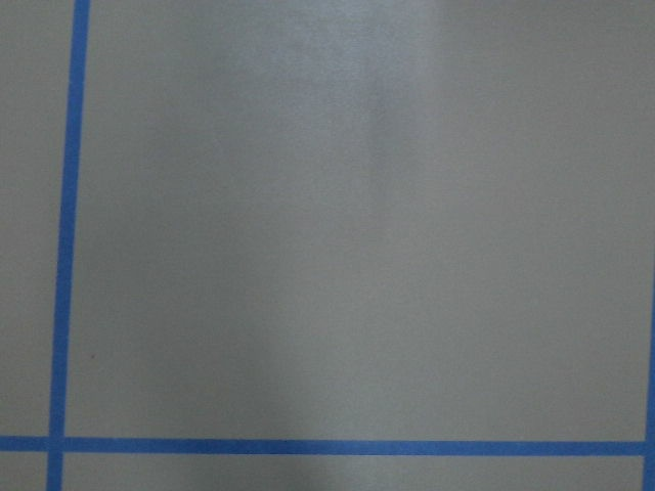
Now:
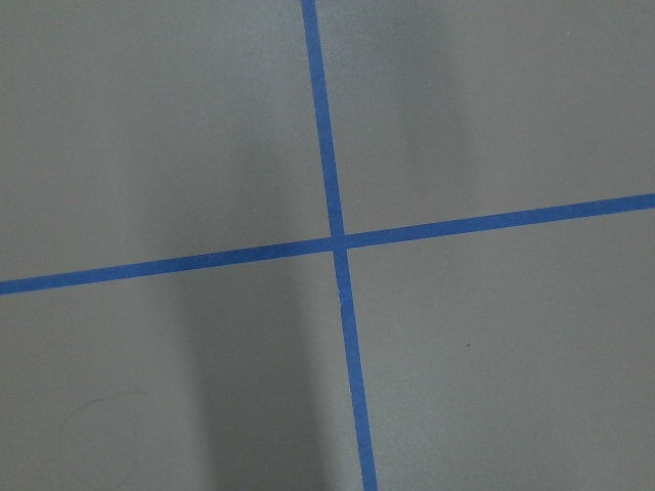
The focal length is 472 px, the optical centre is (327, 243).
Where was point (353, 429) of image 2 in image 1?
out of view
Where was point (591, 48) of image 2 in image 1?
out of view
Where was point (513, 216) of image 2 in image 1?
out of view
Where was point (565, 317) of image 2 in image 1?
out of view
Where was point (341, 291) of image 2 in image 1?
out of view
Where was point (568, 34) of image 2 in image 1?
out of view
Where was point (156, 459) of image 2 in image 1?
out of view
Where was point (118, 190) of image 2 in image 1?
[373, 354]
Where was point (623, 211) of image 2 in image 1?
out of view
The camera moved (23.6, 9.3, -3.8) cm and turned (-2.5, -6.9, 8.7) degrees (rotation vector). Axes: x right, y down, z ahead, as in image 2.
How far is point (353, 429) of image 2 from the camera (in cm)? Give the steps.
In image 1: out of view, so can't triangulate
Depth by eye ≈ 34.5 cm
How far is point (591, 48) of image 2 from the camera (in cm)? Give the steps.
In image 1: out of view, so can't triangulate
Depth by eye ≈ 33.0 cm
